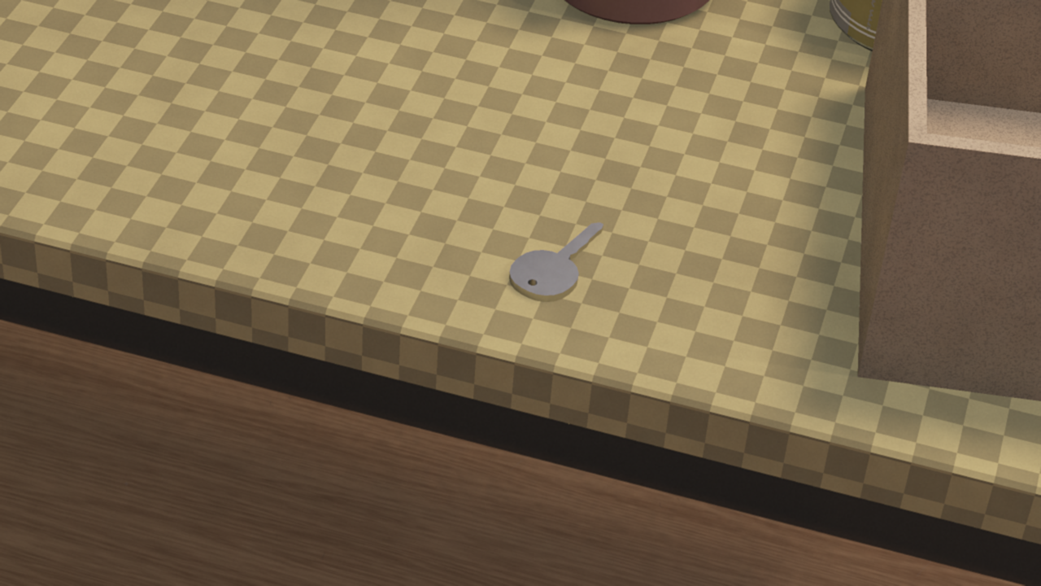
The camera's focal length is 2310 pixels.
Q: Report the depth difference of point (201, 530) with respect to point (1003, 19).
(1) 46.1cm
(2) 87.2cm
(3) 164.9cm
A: (2) 87.2cm
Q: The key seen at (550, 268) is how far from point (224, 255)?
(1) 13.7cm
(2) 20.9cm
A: (1) 13.7cm
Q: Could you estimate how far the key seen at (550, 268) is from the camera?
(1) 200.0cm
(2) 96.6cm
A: (2) 96.6cm
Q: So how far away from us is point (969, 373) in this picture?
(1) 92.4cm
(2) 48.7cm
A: (1) 92.4cm
